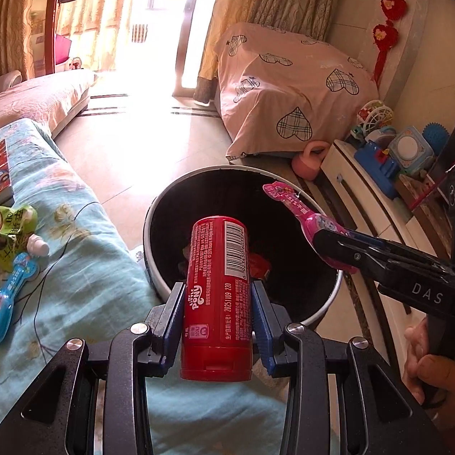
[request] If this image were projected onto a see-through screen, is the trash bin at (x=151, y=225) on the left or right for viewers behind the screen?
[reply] right
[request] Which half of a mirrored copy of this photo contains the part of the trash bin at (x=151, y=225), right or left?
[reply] right
